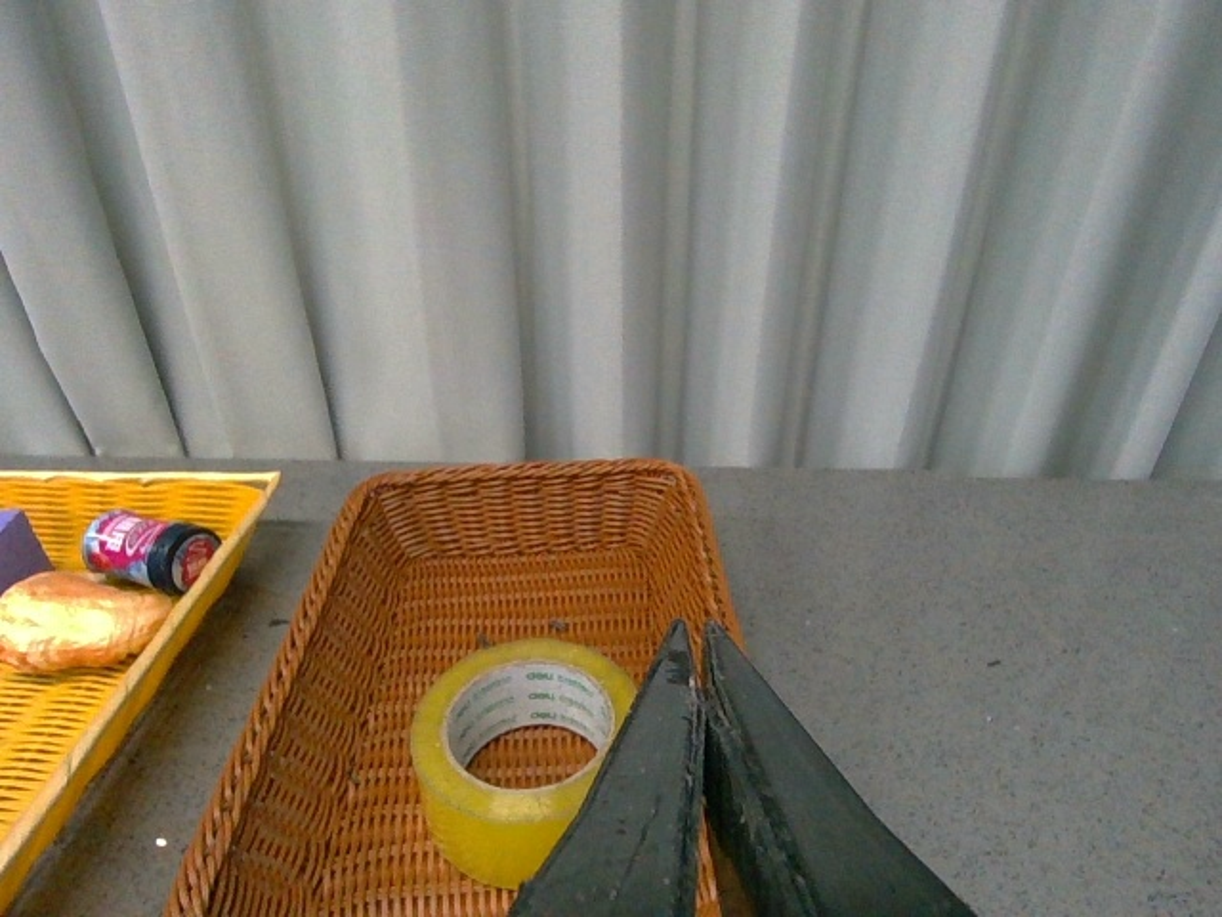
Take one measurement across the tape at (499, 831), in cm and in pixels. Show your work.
Physical size ~ 11.5 cm
Opposite edges: (446, 858), (558, 640)
Apparent size = sqrt((558 - 446)**2 + (858 - 640)**2) = 245 px
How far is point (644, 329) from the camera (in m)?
0.639
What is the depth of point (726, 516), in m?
0.621
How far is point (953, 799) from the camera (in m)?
0.392
